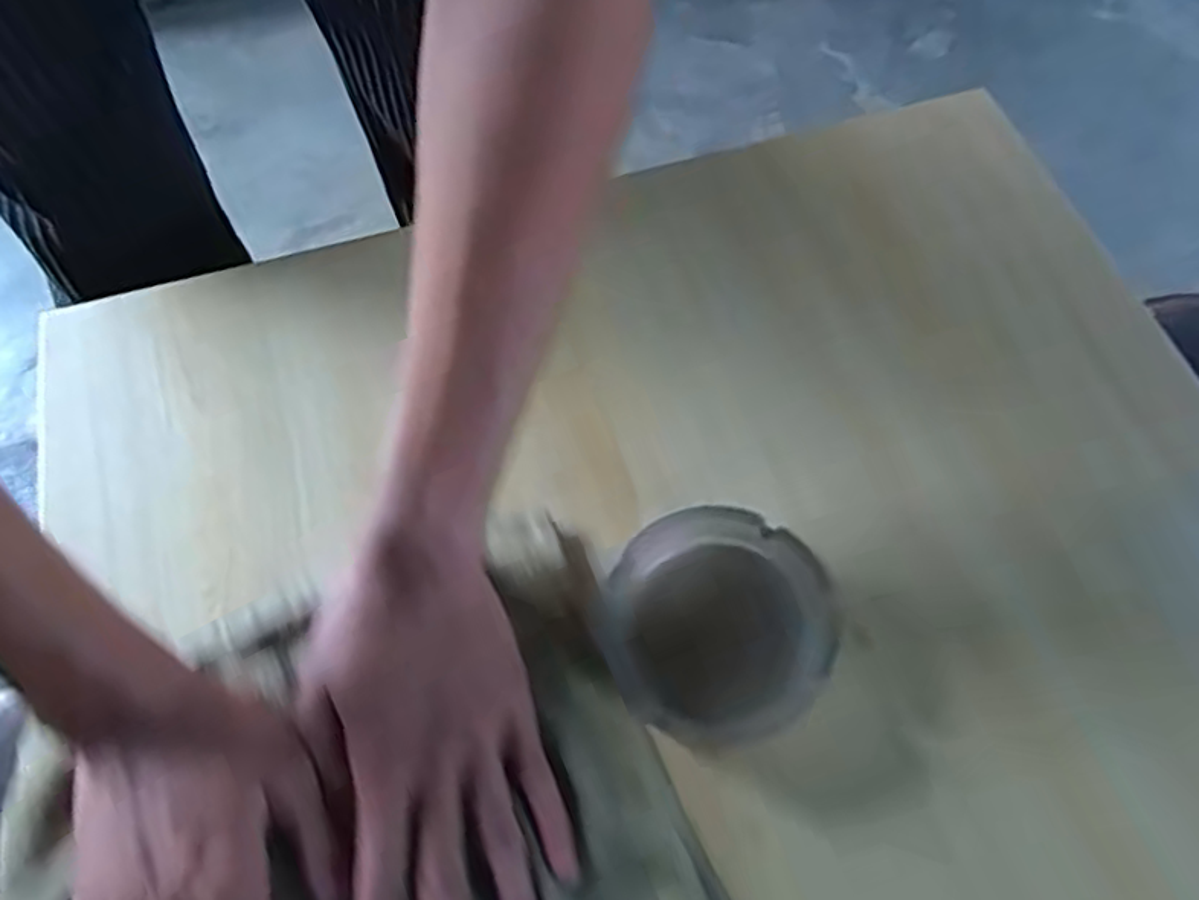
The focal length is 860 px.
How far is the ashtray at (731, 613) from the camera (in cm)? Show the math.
Edges: (593, 627), (838, 627)
Physical span ≈ 11.1 cm
Span in the image = 838 − 593 = 245 px
Depth = focal length × physical span ÷ span in the image = 860 × 11.1 ÷ 245 = 39.0 cm
